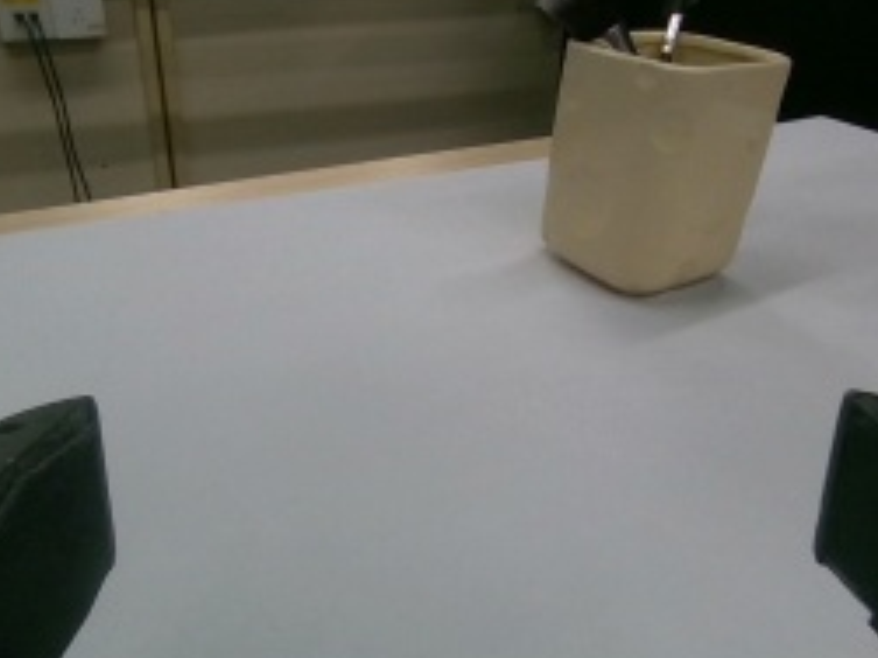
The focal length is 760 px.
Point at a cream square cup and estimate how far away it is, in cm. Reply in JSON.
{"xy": [662, 124], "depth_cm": 32.0}
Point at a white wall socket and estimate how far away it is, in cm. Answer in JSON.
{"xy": [71, 12], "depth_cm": 126.8}
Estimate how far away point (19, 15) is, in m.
1.23
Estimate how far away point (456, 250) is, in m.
0.41
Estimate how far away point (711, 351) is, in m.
0.33
